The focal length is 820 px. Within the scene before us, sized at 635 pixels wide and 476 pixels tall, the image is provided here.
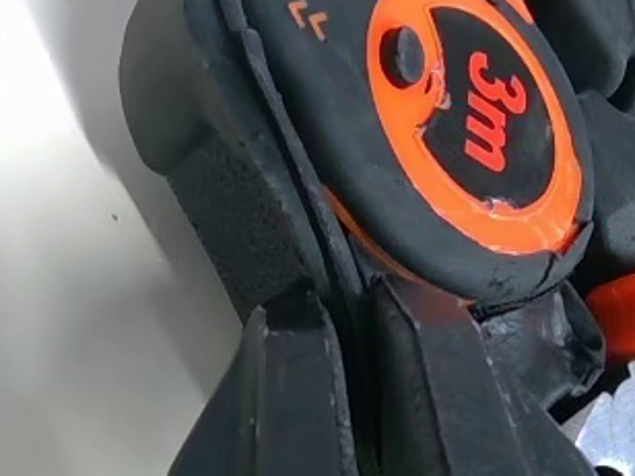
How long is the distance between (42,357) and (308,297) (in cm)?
4.1

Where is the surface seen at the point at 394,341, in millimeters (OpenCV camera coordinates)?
(8, 10, 83)

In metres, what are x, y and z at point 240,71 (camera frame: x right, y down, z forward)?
(-0.009, -0.020, 0.100)

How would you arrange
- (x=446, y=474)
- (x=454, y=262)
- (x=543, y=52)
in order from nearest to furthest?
(x=446, y=474), (x=454, y=262), (x=543, y=52)

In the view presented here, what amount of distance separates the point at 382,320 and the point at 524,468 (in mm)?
27

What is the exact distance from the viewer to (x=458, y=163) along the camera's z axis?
0.112 meters

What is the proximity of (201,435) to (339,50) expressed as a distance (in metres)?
0.056

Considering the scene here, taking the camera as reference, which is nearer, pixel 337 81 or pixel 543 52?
pixel 337 81

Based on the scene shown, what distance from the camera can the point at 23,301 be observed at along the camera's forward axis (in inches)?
4.33

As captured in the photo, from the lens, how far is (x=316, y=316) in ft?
0.287

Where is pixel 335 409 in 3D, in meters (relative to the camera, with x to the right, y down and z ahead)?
(0.001, 0.015, 0.070)

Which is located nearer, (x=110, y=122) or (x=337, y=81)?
(x=337, y=81)

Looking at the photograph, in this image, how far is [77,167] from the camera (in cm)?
12.0

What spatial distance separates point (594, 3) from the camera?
15.2 cm

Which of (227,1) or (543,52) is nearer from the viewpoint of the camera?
(227,1)

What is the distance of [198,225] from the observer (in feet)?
0.363

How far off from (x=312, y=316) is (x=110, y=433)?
0.040 metres

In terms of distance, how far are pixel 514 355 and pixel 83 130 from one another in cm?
7.1

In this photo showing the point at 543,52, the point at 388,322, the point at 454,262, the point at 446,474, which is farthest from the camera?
the point at 543,52

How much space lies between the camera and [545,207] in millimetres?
121

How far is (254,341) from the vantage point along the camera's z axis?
0.083 meters

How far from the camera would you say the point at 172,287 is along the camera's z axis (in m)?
0.122

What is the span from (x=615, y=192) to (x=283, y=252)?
0.069 metres
